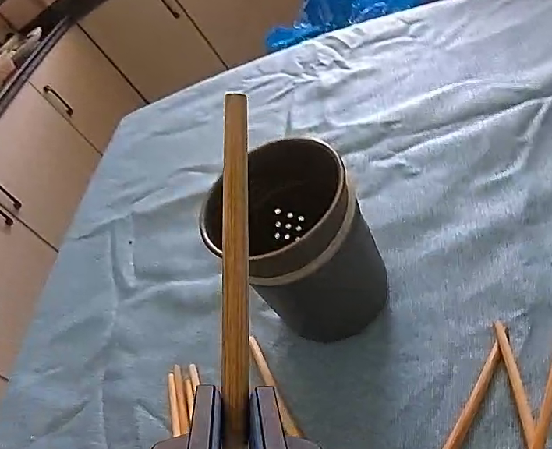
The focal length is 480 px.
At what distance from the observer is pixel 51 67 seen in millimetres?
1335

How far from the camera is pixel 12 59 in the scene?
1.277 metres

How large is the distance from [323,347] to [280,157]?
4.69 inches

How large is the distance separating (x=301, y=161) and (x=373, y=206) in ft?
0.320

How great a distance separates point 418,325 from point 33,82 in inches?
53.41

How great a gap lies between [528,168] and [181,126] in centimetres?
39.6

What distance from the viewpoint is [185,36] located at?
1.514 meters

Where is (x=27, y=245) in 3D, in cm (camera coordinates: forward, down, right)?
(112.8, 4.5, -64.3)

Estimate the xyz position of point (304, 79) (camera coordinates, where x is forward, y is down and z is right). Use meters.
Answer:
(0.501, -0.157, 0.032)

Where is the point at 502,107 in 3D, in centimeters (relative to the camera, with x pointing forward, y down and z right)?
(34.4, -9.6, 18.1)

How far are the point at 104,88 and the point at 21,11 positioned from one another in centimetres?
43.2

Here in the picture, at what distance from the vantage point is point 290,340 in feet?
1.003

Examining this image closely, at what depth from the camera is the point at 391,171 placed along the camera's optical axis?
0.358m

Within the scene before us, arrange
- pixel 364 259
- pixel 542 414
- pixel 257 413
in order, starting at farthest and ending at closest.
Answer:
pixel 364 259 > pixel 542 414 > pixel 257 413

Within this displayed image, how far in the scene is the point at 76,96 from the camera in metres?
1.414

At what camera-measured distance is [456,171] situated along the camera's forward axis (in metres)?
0.329

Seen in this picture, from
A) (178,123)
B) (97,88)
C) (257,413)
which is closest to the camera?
(257,413)

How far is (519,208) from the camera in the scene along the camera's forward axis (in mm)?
286

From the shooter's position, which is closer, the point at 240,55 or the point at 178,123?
the point at 178,123

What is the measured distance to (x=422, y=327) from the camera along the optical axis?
27.0cm

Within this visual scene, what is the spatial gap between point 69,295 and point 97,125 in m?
1.164

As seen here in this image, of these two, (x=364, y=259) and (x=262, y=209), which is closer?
(x=364, y=259)

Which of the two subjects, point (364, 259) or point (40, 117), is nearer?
point (364, 259)
